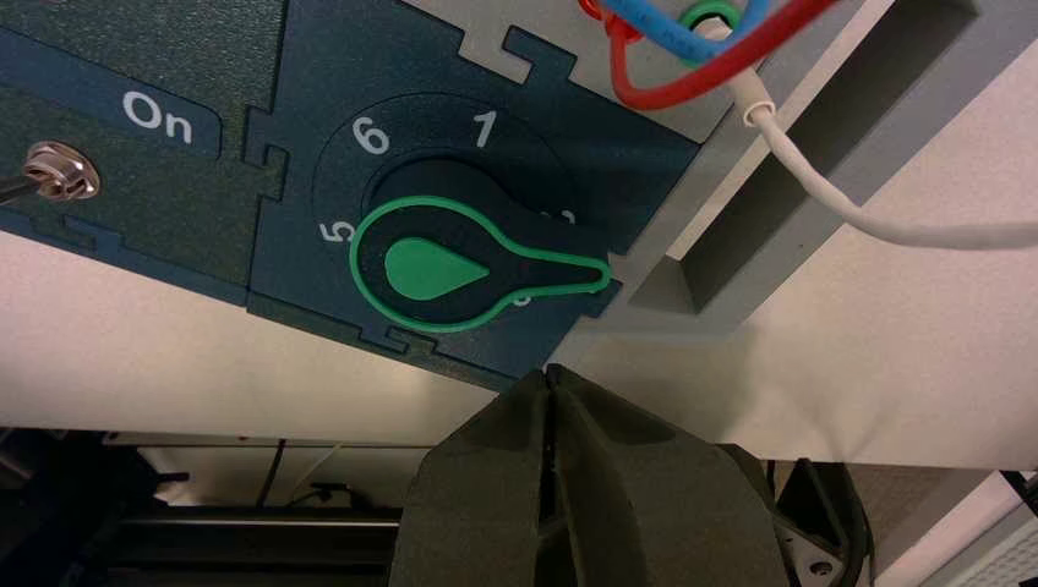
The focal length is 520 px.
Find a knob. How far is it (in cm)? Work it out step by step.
Position in the image: (435, 265)
Edges: (435, 332), (511, 201)
Size in pixels = sqrt((511 - 435)^2 + (332 - 201)^2) = 151 px
Real size: about 4.0 cm
Depth = focal length * real size / size in pixels = 520 * 4.0 / 151 = 13.8 cm
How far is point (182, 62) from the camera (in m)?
0.12
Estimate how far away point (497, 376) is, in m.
0.18
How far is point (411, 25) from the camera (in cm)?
11.2
